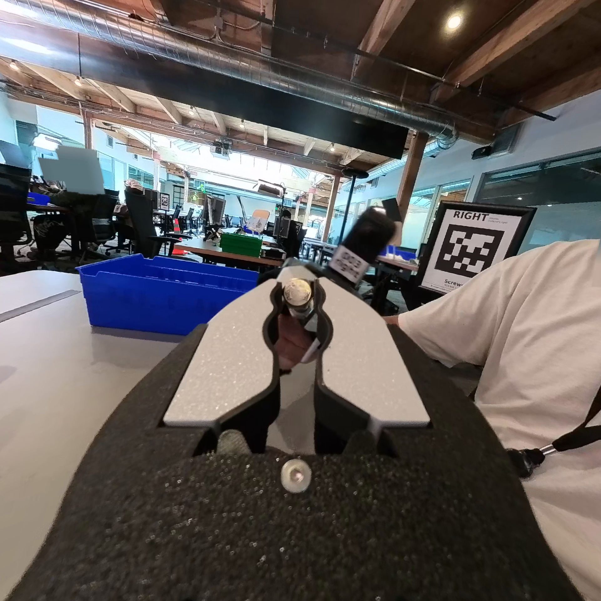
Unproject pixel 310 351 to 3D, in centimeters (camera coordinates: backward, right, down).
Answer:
(-20.1, 0.8, 4.1)

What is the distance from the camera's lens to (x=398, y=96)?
3.358 meters

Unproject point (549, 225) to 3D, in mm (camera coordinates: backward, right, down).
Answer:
(-3230, 3186, -956)

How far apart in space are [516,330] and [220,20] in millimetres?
4404

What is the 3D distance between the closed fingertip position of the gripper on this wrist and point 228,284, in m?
0.530

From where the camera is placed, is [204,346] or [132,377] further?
[132,377]

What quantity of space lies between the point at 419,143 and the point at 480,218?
13.091ft

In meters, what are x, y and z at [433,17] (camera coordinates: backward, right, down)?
(-2.585, 1.365, -2.896)

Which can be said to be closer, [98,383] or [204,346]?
[204,346]

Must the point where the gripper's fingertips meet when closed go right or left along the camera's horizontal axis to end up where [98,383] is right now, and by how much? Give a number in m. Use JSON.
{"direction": "left", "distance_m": 0.246}

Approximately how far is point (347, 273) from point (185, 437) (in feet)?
0.830

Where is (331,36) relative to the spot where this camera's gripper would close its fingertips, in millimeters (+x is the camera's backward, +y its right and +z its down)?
(-2848, 374, -3126)

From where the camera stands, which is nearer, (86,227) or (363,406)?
(363,406)

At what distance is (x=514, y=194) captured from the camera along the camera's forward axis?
3613 mm

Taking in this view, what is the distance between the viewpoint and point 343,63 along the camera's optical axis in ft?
10.688

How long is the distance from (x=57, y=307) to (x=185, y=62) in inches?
155.60

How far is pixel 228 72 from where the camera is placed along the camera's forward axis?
3091 millimetres

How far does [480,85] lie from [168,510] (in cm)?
478.4

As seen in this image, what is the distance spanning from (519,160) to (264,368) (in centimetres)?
487.4

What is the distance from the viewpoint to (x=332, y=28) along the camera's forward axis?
9.508 feet

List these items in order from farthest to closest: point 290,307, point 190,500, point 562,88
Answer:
point 562,88 → point 290,307 → point 190,500

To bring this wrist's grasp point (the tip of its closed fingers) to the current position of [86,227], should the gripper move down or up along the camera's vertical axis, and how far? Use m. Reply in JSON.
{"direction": "up", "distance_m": 0.885}

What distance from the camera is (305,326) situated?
16.4 centimetres

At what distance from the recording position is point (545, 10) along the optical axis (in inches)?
85.79

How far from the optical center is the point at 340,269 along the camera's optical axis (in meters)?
0.292

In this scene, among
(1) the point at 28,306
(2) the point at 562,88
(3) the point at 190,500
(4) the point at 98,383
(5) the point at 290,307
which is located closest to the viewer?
(3) the point at 190,500

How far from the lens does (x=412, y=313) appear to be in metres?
0.507
